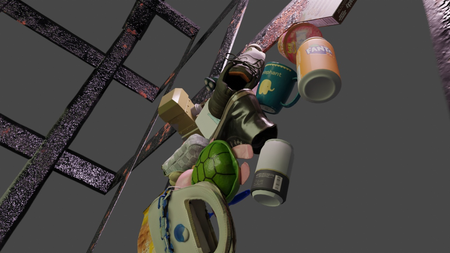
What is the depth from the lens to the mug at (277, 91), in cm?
76.0
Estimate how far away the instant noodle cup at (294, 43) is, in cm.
79.7
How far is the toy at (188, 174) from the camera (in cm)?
71.1
